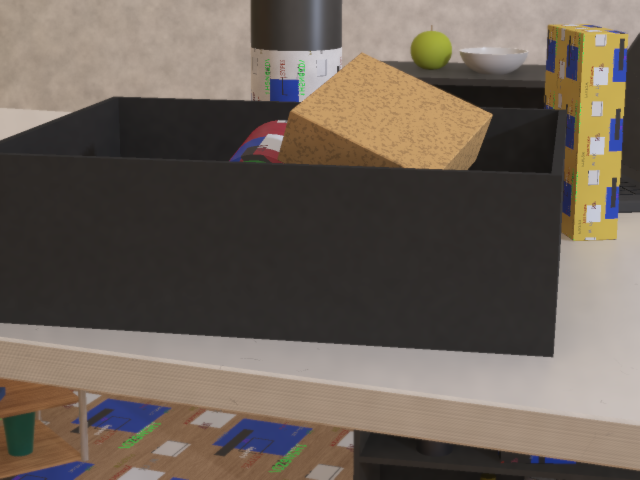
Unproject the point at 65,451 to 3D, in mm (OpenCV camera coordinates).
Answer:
(-564, 469, 2965)

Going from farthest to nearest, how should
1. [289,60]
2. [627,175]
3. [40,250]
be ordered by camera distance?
[627,175], [289,60], [40,250]

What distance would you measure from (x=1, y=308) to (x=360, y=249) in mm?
259

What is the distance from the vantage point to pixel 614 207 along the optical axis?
117.6 centimetres

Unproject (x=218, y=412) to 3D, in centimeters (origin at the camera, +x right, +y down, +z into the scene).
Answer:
(-24.4, 41.5, 321.5)

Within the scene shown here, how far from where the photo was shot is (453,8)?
14.199ft

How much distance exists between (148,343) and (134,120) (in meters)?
0.351

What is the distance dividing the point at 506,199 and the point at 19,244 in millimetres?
334

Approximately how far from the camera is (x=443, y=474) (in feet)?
8.920

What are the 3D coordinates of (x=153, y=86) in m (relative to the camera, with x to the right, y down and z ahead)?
(-0.572, -0.527, 4.597)

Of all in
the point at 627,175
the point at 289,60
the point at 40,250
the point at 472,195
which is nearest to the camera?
the point at 472,195

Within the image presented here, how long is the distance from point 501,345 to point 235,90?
12.252 ft

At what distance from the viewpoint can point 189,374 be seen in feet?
2.814

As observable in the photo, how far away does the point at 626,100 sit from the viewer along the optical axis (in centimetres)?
151.1

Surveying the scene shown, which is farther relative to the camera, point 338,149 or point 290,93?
point 290,93

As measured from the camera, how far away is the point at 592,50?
113.9 cm

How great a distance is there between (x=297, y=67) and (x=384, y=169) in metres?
0.413

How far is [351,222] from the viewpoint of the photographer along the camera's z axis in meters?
0.873

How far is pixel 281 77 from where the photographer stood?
4.122ft

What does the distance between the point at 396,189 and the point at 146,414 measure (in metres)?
2.426

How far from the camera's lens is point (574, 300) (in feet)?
3.271

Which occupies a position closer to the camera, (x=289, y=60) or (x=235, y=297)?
(x=235, y=297)

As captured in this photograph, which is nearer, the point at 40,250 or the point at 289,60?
the point at 40,250
